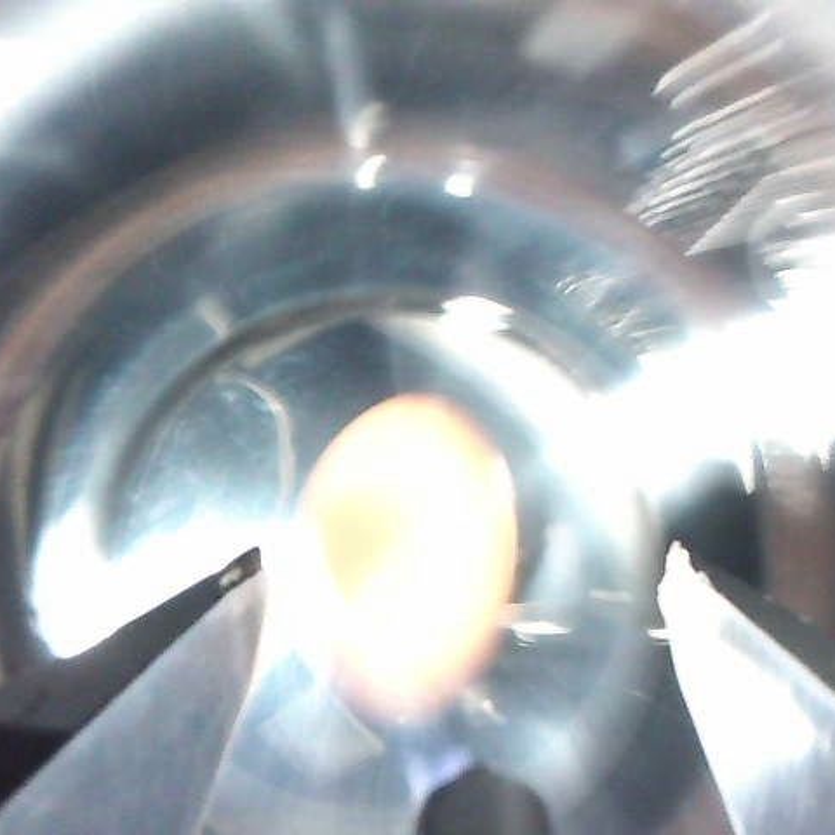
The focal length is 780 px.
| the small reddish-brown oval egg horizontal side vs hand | left |
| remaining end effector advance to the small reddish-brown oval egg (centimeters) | 5.9 |
